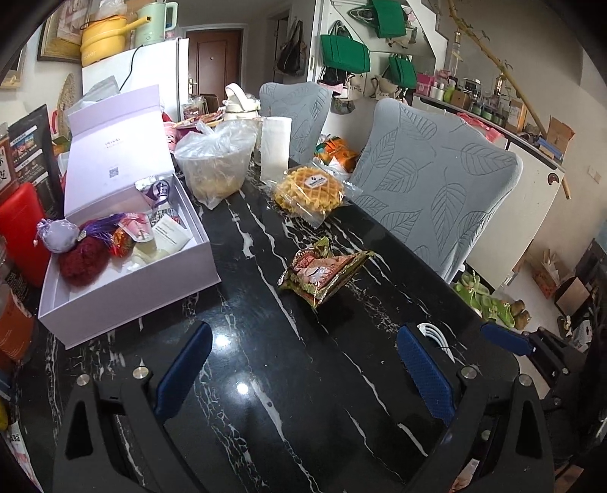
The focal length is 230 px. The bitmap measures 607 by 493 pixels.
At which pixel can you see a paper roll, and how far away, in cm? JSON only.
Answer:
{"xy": [275, 148], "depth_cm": 38.1}

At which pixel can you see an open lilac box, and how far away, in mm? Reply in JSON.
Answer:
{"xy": [125, 288], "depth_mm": 173}

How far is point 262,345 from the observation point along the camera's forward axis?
0.20 meters

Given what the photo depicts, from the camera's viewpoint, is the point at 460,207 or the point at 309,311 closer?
the point at 309,311

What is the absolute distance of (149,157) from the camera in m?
0.32

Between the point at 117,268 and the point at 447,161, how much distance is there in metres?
0.67

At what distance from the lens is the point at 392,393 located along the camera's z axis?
0.17 metres

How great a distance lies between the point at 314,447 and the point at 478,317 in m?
0.25

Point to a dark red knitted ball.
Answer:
[82,260]

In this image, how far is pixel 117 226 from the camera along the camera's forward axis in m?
0.25

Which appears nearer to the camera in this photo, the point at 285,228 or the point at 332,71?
the point at 285,228

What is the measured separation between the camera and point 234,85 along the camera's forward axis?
424 millimetres

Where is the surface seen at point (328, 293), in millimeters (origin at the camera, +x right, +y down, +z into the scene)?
(22, 31, 194)

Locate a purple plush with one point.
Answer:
[59,235]

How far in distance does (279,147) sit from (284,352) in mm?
335

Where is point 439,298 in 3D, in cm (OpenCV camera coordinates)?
(17.4, 5.2, 25.4)

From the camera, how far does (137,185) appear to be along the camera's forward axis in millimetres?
286

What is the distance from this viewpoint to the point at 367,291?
0.840 ft

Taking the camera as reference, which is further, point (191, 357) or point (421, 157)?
point (421, 157)

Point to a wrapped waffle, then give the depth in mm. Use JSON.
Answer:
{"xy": [309, 190], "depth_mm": 318}

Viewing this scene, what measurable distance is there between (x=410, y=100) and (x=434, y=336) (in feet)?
8.90

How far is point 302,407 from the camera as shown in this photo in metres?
0.16
